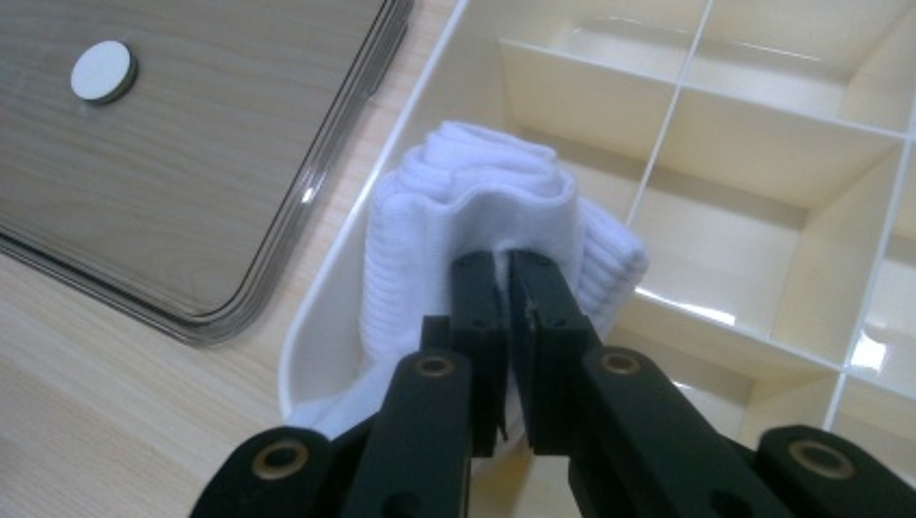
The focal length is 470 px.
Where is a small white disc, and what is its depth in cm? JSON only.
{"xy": [102, 70], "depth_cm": 24.6}
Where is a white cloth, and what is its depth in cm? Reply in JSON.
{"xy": [476, 210], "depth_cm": 9.1}
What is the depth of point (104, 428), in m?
0.199
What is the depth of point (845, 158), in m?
0.125
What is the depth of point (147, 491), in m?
0.189
